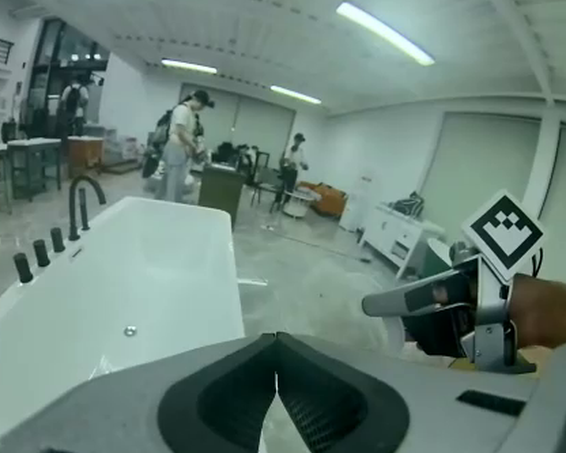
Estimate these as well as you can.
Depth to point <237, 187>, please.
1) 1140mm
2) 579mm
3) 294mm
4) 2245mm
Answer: 4) 2245mm
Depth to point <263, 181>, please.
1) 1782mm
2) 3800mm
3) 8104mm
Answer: 2) 3800mm
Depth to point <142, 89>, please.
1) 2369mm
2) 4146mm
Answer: 2) 4146mm
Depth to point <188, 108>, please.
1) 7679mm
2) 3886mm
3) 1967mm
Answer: 3) 1967mm
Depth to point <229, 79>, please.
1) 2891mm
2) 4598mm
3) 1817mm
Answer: 2) 4598mm
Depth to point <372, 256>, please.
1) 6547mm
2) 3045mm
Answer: 2) 3045mm
